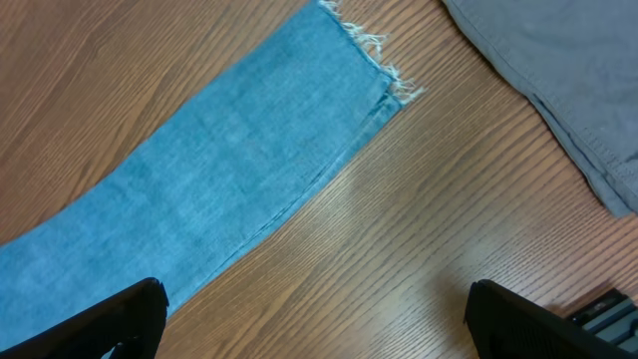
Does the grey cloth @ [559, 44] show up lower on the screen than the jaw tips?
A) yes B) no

B

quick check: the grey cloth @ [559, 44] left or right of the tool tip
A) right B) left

A

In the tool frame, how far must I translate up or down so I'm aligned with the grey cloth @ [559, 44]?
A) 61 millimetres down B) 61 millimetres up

B

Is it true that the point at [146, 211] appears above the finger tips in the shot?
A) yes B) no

A

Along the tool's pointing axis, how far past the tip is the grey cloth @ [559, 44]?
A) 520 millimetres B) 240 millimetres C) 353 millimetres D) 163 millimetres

B

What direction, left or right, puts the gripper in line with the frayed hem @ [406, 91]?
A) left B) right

B

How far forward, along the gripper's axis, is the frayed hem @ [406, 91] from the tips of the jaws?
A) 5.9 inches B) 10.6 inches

B

